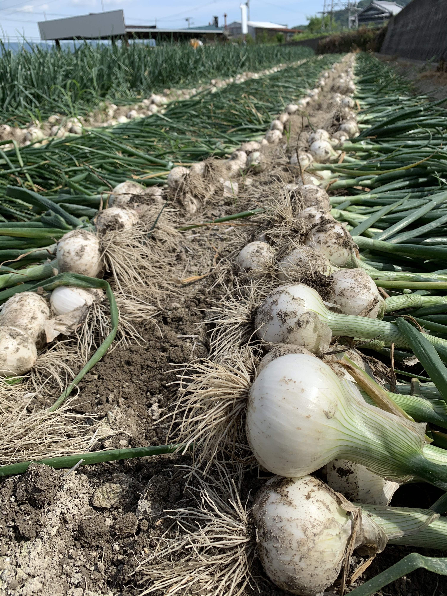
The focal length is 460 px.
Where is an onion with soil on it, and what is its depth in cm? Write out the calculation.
Pixel: (357, 294)
Edges: (333, 272), (382, 317)
Size in the image = sqrt((382 - 333)^2 + (317 - 272)^2) = 67 px
Real size ≈ 8.5 cm
Distance from the camera = focal length * real size / size in the image = 460 * 8.5 / 67 = 58.4 cm
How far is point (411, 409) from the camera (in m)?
0.546
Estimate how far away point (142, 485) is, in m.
0.567
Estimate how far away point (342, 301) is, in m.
0.597
